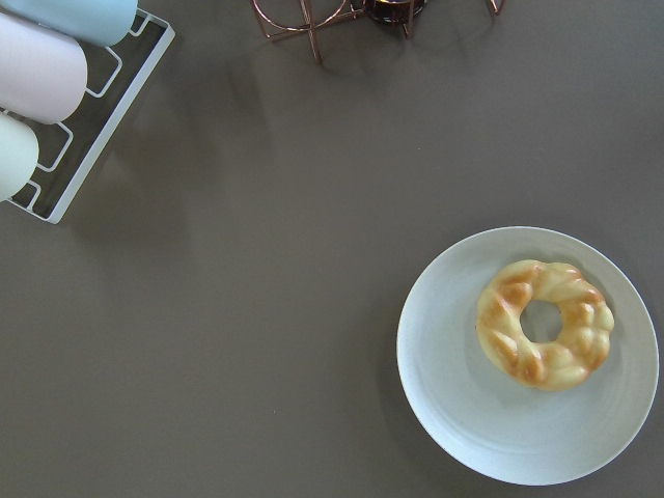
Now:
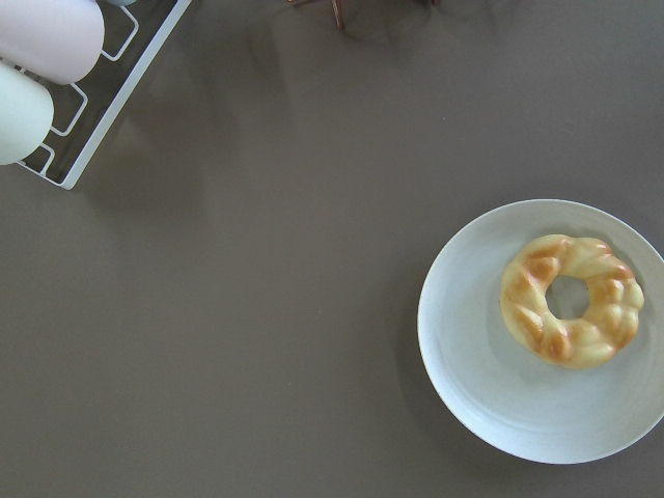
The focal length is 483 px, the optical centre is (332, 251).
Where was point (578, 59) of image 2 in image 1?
[547, 90]
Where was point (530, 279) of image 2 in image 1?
[504, 305]
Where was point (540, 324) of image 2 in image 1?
[514, 348]
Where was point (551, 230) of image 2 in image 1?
[524, 256]
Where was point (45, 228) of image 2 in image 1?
[31, 262]
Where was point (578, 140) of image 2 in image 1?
[548, 168]
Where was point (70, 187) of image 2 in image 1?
[56, 221]
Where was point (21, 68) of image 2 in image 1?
[4, 110]
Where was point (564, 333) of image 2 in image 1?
[538, 357]
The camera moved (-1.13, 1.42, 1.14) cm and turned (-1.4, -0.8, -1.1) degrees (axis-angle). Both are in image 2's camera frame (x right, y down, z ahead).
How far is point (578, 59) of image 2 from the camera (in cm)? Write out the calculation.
Match in image 1: (547, 90)
Lens distortion: small
With the camera's turn undone = (547, 90) rotated by (1.4, 0.8, 1.1) degrees = (560, 80)
Shift in y = 80 - 59 = 21 px
Pixels from centre = 80 - 251 = -171 px
Depth = (focal length × move down - pixels from centre × move ahead) / shift = (483 × 1.42 - (-171) × 1.14) / 21 = (685.86 - (-194.94)) / 21 = 880.8 / 21 = 41.9 cm
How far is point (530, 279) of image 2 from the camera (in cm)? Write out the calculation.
Match in image 1: (504, 305)
Lens distortion: small
With the camera's turn undone = (504, 305) rotated by (1.4, 0.8, 1.1) degrees = (510, 297)
Shift in x = 510 - 530 = -20 px
Pixels from centre = 510 - 332 = 178 px
Depth = (focal length × move right - pixels from centre × move ahead) / shift = (483 × (-1.13) - 178 × 1.14) / (-20) = (-545.79 - 202.92) / (-20) = -748.71 / (-20) = 37.4 cm
